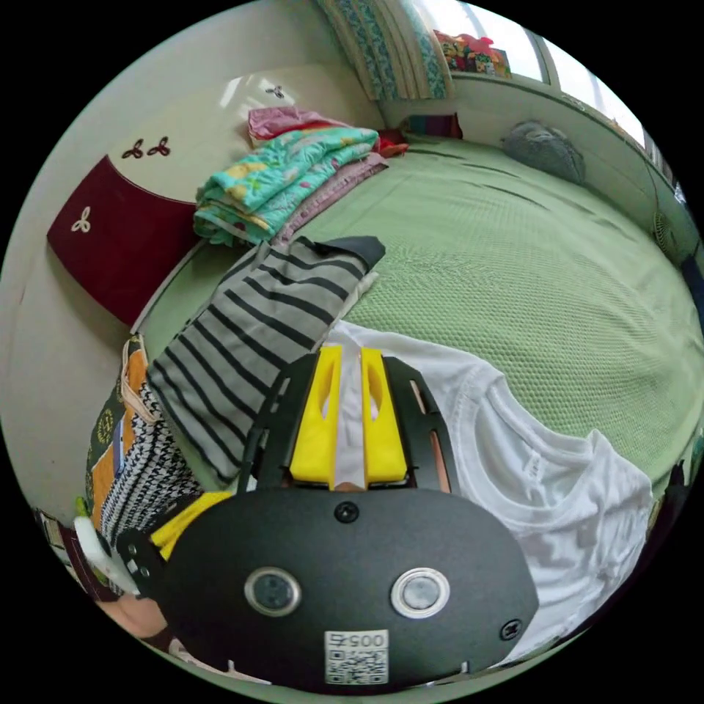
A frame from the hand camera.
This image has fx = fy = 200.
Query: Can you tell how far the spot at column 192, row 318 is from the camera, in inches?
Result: 11.9
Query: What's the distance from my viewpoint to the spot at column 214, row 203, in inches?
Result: 14.1
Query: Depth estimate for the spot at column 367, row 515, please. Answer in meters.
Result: 0.044
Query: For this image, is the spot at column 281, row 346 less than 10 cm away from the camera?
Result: no
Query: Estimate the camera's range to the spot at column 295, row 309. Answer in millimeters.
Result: 240
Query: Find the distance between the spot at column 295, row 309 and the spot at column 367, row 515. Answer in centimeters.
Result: 23.0
